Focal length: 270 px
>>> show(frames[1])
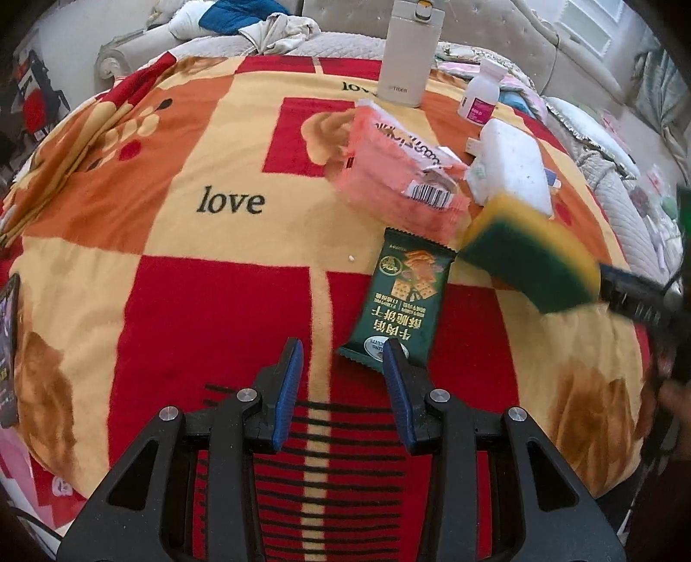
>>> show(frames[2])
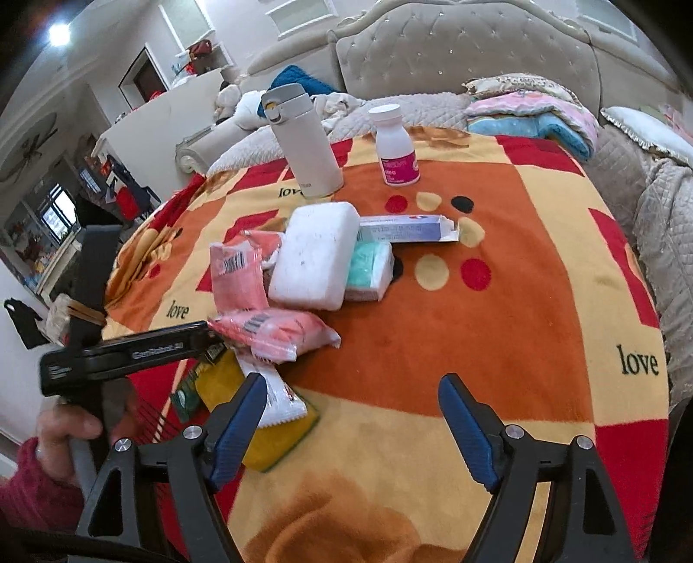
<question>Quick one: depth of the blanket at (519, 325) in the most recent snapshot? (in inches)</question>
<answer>approx. 6.7 in</answer>
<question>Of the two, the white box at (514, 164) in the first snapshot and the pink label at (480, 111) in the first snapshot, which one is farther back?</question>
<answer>the pink label</answer>
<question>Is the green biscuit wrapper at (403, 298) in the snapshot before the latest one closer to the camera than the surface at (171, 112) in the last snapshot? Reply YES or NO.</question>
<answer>YES</answer>
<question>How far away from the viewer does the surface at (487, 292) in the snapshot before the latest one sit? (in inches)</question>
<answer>approx. 6.8 in</answer>
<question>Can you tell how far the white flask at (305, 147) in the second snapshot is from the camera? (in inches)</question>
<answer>approx. 11.8 in</answer>
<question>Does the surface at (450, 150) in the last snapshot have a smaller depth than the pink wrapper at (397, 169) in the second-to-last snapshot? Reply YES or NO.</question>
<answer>NO</answer>
